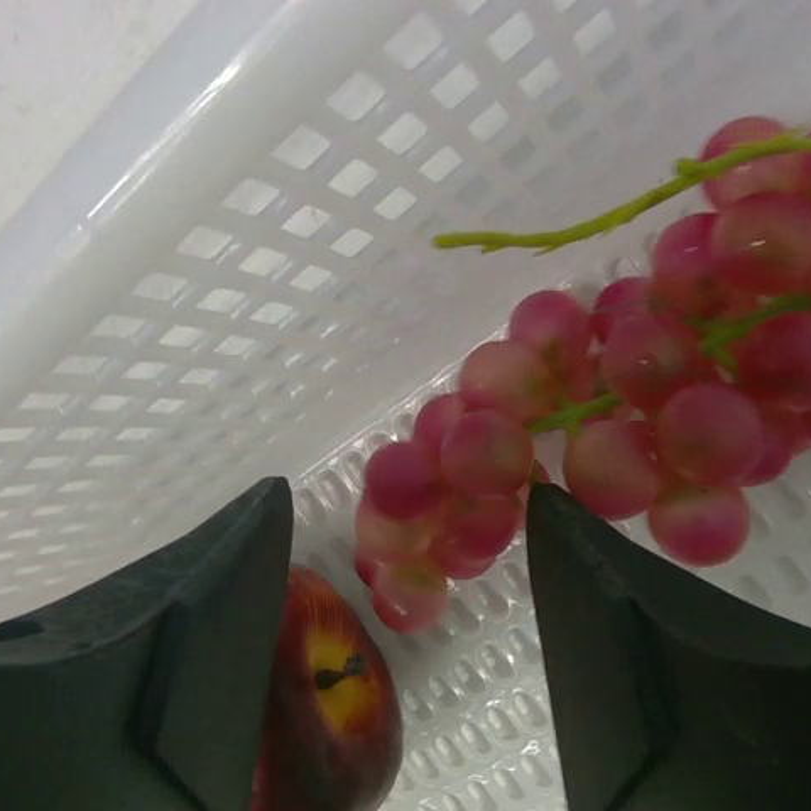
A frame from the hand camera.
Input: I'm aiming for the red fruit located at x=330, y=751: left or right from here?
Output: Left!
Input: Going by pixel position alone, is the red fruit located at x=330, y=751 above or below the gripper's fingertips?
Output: Below
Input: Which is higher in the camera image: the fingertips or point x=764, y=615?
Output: The fingertips
